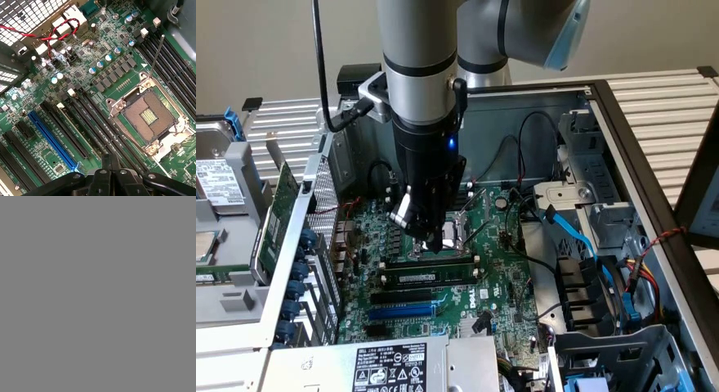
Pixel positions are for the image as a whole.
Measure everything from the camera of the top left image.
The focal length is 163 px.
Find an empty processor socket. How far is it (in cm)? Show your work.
Position in the image: (149, 115)
Opposite edges: (134, 99), (162, 134)
Size in pixels = √((162 − 134)² + (134 − 99)²) = 45 px
Actual size ≈ 5.9 cm
Depth = focal length × actual size ÷ size in pixels = 163 × 5.9 ÷ 45 = 21.4 cm
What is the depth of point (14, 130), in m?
0.213
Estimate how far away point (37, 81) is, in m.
0.214
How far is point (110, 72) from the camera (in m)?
0.213
